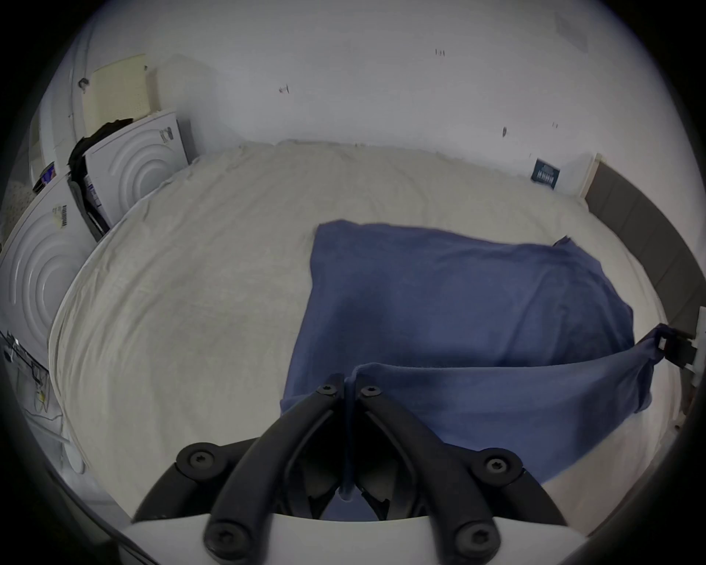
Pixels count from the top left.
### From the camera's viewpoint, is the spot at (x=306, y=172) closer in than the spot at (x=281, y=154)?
yep

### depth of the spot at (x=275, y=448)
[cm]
4.7 cm

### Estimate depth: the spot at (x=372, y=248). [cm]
25.9 cm

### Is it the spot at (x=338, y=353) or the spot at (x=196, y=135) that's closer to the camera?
the spot at (x=338, y=353)

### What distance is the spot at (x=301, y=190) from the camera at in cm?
37.5 cm

